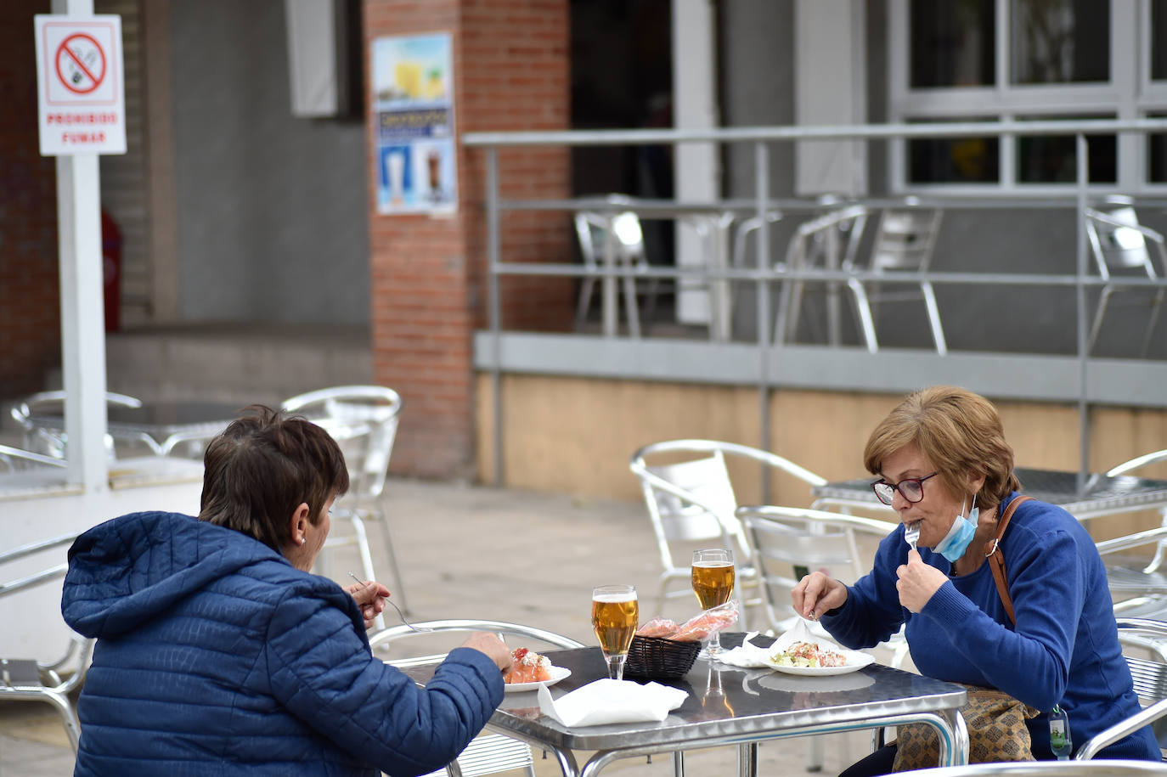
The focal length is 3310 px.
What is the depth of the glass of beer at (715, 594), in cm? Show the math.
Edge pixels: (705, 549), (713, 657)
Physical size ≈ 16.7 cm
Size in pixels = √((713 − 705)² + (657 − 549)²) = 108 px
Distance = focal length × physical size ÷ size in pixels = 3310 × 16.7 ÷ 108 = 511.8 cm
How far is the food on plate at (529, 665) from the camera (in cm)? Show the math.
Edge pixels: (503, 672), (549, 672)
Physical size ≈ 6.8 cm
Size in pixels = 549 − 503 = 46 px
Distance = focal length × physical size ÷ size in pixels = 3310 × 6.8 ÷ 46 = 489.3 cm
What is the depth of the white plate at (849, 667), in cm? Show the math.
Edge pixels: (770, 668), (874, 657)
Physical size ≈ 15.6 cm
Size in pixels = √((874 − 770)² + (668 − 657)²) = 105 px
Distance = focal length × physical size ÷ size in pixels = 3310 × 15.6 ÷ 105 = 491.8 cm
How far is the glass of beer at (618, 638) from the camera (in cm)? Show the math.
Edge pixels: (615, 585), (615, 679)
Physical size ≈ 13.6 cm
Size in pixels = 679 − 585 = 94 px
Distance = focal length × physical size ÷ size in pixels = 3310 × 13.6 ÷ 94 = 478.9 cm
